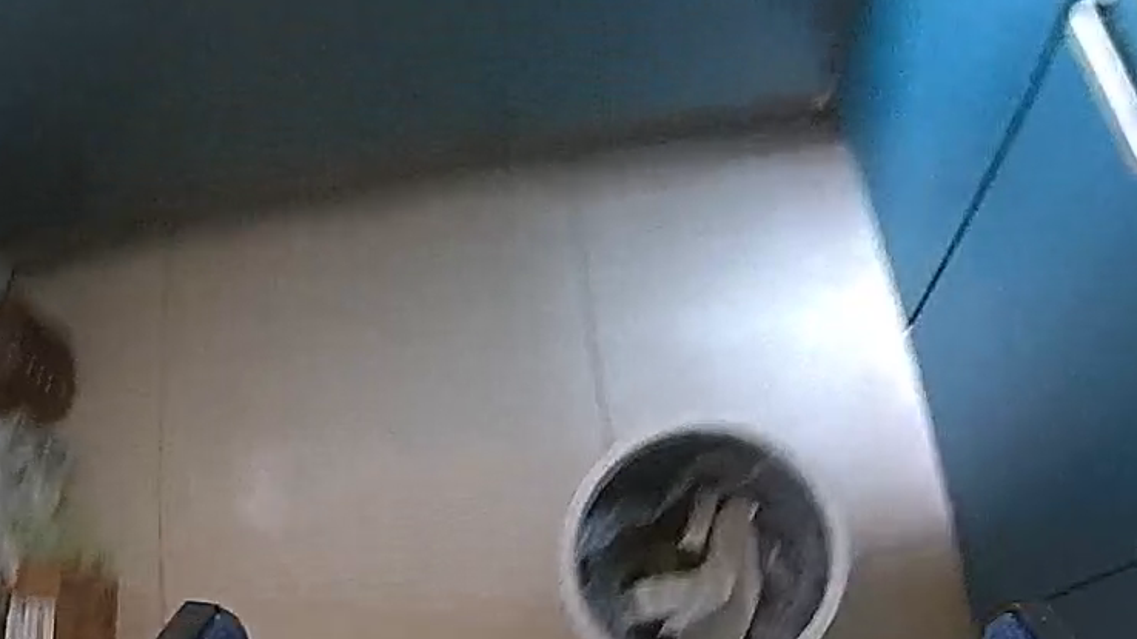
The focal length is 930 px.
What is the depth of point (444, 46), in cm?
103.5
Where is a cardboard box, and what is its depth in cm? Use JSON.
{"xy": [59, 612], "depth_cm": 93.3}
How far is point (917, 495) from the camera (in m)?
1.07
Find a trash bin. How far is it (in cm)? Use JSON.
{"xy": [700, 548], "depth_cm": 92.6}
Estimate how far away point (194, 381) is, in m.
1.20
